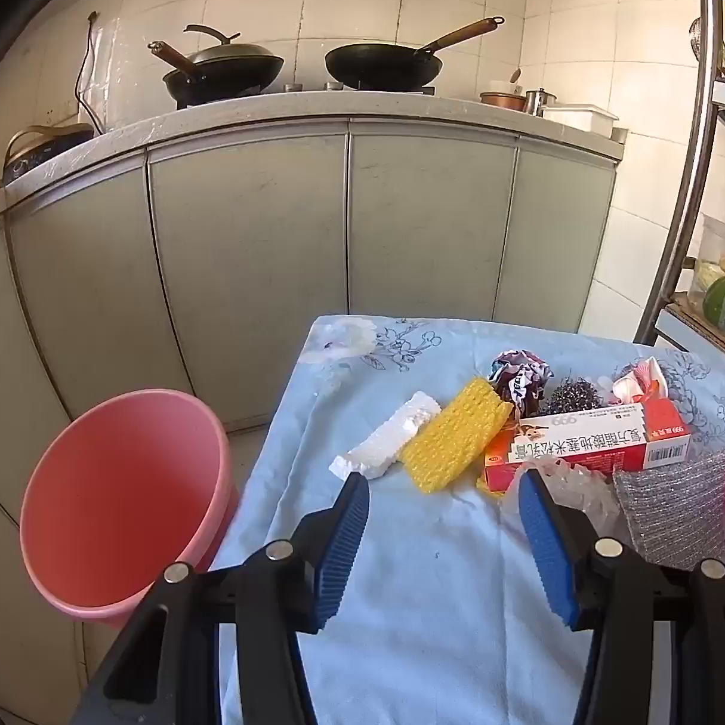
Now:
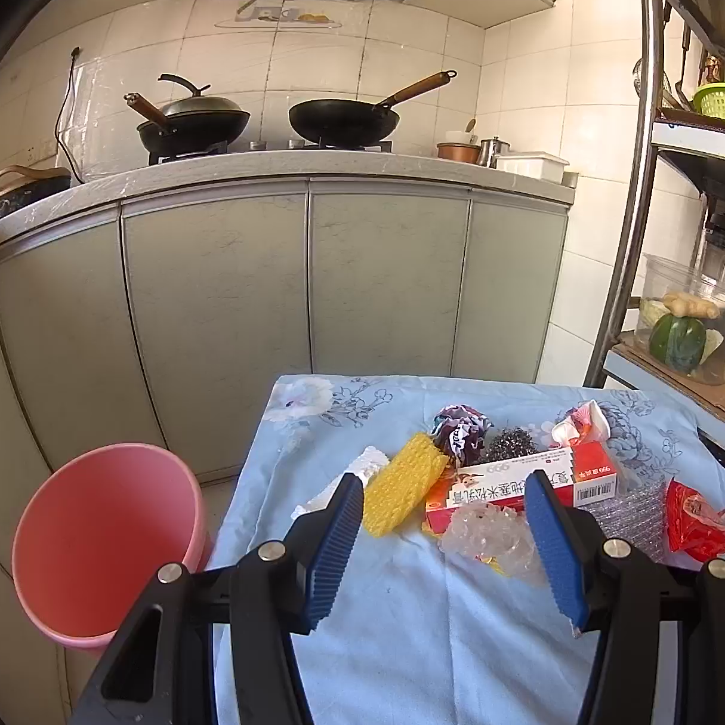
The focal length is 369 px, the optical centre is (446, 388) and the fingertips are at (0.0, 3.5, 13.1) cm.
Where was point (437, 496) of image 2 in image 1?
[498, 449]
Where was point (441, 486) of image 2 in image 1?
[503, 438]
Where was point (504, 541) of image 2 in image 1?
[576, 502]
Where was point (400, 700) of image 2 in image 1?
[445, 682]
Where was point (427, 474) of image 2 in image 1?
[489, 422]
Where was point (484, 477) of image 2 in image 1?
[549, 430]
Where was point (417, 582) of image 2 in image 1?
[469, 546]
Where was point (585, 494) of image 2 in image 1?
[657, 456]
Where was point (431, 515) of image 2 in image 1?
[490, 471]
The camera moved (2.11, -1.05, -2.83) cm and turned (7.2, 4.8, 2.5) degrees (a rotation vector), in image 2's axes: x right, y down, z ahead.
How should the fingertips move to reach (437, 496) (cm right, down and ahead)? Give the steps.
In image 1: (498, 449)
Lens distortion: small
Without the rotation = (498, 449) rotated by (-7.2, -4.8, -2.5) degrees = (471, 495)
Shift in x = 471 - 437 = 34 px
Pixels from centre = 471 - 446 = 25 px
Depth = (focal length × move right - pixels from centre × move ahead) / shift = (369 × 2.11 - 25 × (-2.83)) / 34 = (778.59 - (-70.75)) / 34 = 849.34 / 34 = 25.0 cm
Right of the camera ≈ -0.6 cm
Down from the camera ≈ 7.6 cm
Offset = (right, down, depth) - fingertips = (-0.6, 7.6, 25.0) - (0.0, 3.5, 13.1) = (-0.6, 4.1, 11.9) cm
Is that point where the fingertips would close? no
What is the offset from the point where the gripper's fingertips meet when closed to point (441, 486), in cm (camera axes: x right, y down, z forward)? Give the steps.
In image 1: (503, 438)
Lens distortion: small
Without the rotation = (503, 438) rotated by (-7.2, -4.8, -2.5) degrees = (476, 484)
Shift in x = 476 - 441 = 35 px
Pixels from centre = 476 - 446 = 30 px
Depth = (focal length × move right - pixels from centre × move ahead) / shift = (369 × 2.11 - 30 × (-2.83)) / 35 = (778.59 - (-84.9)) / 35 = 863.49 / 35 = 24.7 cm
Right of the camera ≈ -0.3 cm
Down from the camera ≈ 6.8 cm
Offset = (right, down, depth) - fingertips = (-0.3, 6.8, 24.7) - (0.0, 3.5, 13.1) = (-0.3, 3.3, 11.6) cm
Is that point where the fingertips would close? no
